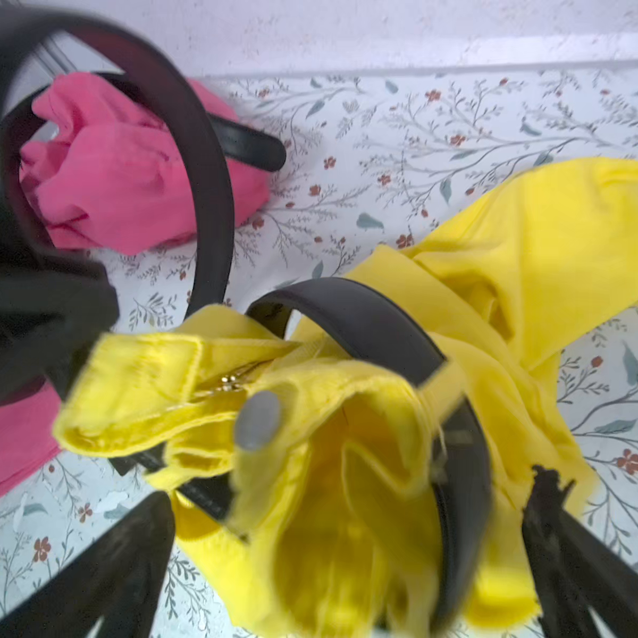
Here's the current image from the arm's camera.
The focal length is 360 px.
What's the remaining forward stroke to the pink garment at (103,180) in cm? A rough figure will do.
33 centimetres.
Where does the pink garment at (103,180) sit, left or right, with respect to the gripper?
Left.
